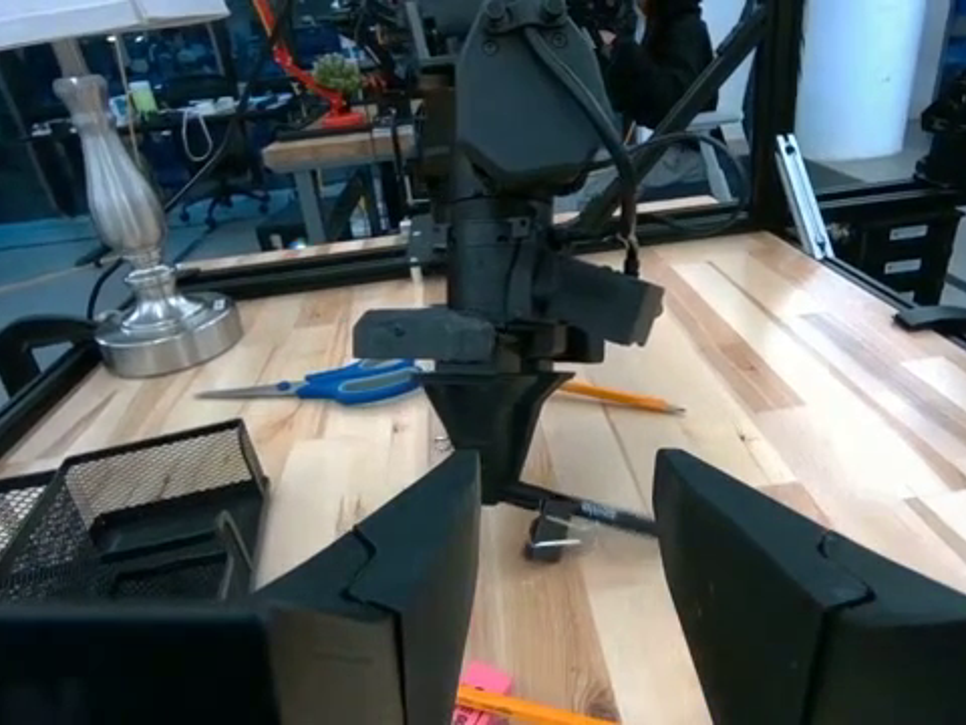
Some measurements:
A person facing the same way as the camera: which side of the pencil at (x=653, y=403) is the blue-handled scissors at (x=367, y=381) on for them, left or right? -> left
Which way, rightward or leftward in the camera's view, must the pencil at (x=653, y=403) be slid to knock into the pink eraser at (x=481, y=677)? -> leftward
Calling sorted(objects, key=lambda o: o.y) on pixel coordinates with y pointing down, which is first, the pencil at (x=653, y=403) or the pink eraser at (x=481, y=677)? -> the pencil
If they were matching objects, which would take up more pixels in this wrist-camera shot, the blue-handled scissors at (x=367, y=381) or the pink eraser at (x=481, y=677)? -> the pink eraser
